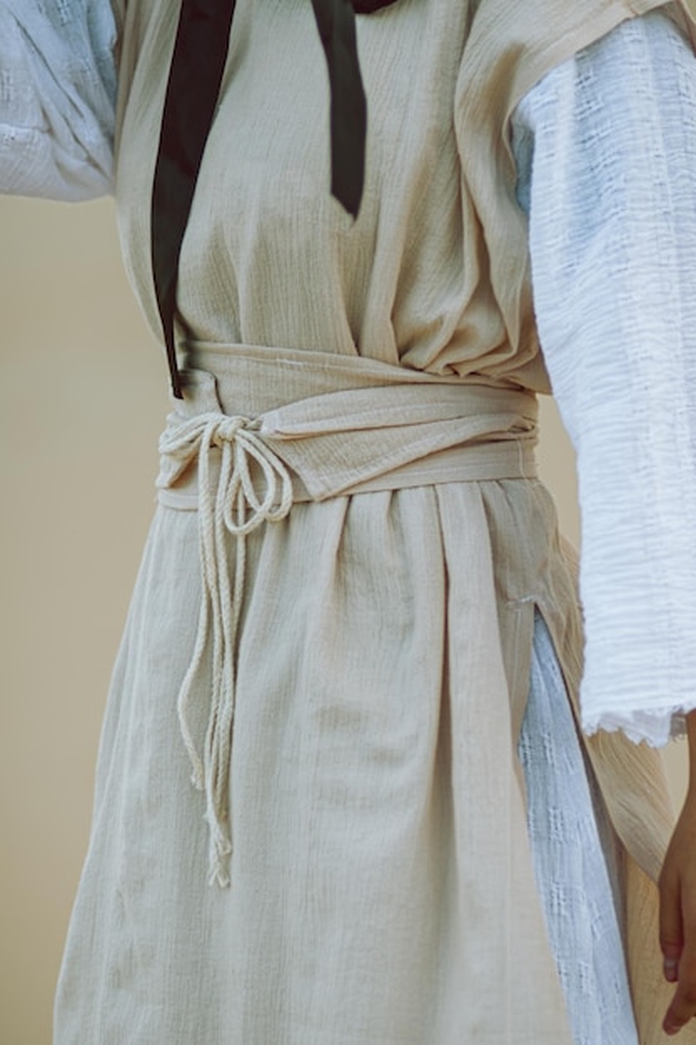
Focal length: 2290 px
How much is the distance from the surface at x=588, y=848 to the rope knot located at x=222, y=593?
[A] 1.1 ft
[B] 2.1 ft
[A]
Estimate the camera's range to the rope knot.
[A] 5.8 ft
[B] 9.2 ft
[A]
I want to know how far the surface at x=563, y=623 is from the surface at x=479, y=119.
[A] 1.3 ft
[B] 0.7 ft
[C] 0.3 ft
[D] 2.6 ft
[A]
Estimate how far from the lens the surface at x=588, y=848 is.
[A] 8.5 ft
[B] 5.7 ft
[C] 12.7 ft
[B]
